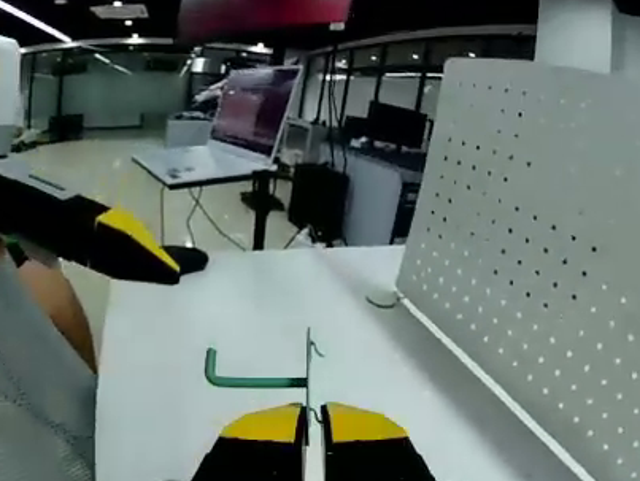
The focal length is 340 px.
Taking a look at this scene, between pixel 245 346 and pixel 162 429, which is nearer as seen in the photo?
pixel 162 429

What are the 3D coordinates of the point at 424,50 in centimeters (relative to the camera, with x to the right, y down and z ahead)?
(148.4, -269.3, 402.4)

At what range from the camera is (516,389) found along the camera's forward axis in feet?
1.011

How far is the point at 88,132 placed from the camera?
4747mm

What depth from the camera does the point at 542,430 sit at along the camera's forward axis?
0.893 ft

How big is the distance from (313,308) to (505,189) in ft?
0.968

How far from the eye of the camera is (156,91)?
15.832 feet

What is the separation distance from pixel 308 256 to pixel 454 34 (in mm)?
4278

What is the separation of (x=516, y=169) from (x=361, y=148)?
2.579 metres

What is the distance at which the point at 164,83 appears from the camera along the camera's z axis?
4809 mm

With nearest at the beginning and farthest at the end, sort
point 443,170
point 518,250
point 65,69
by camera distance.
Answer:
point 518,250 → point 443,170 → point 65,69

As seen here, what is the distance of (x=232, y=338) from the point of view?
37.1cm

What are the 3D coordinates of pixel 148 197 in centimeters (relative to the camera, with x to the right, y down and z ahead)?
(-171.1, -43.7, 303.2)

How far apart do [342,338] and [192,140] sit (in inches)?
153.62

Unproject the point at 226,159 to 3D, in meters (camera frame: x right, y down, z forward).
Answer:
(-0.232, -0.202, 0.796)

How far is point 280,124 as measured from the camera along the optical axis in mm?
712

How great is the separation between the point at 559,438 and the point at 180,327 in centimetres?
45.6

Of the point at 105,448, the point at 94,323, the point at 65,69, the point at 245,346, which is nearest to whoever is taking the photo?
the point at 105,448

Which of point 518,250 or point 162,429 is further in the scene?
point 518,250

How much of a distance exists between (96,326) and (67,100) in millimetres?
5483

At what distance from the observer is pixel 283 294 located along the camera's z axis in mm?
482

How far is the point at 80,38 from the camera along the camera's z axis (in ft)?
13.597
